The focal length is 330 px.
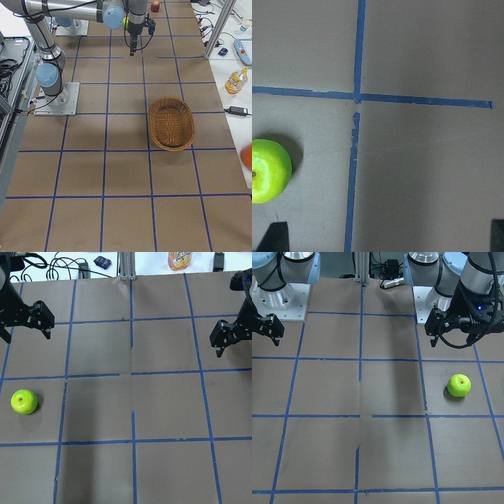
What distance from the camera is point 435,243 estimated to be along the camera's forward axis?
501 millimetres

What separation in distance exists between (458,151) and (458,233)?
0.121 metres

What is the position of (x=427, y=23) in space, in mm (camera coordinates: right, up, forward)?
(69, 142, 458)

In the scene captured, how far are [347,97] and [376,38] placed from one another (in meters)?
0.092

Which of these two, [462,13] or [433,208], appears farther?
[433,208]

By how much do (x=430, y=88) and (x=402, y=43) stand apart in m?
0.076

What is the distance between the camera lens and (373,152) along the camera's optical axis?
47.7cm

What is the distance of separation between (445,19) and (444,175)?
222mm

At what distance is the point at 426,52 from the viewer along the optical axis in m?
0.463

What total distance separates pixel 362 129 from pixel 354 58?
0.333 ft

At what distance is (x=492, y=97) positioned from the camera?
477 mm

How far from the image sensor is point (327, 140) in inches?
18.54

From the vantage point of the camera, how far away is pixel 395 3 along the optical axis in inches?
17.78

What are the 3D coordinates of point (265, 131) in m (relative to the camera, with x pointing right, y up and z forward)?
(-0.160, -0.007, 0.464)

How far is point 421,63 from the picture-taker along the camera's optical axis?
1.525 ft

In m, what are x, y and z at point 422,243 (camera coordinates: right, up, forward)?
(0.066, -0.173, 0.499)

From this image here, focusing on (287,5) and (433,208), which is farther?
(433,208)

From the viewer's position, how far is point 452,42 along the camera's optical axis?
18.26 inches

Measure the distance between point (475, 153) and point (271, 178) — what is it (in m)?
0.284

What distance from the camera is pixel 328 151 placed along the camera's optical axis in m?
0.473
